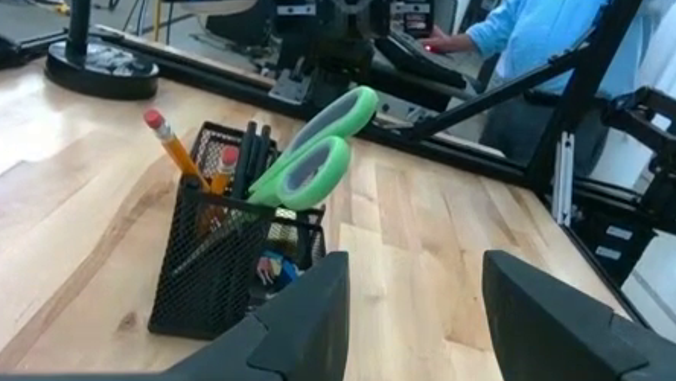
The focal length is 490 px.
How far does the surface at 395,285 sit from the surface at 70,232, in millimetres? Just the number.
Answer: 208
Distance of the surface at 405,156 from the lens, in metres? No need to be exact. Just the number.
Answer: 0.55
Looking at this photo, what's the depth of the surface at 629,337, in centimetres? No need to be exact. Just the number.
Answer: 6
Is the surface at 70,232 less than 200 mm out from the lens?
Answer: No.
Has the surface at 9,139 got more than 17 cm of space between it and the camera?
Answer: Yes.
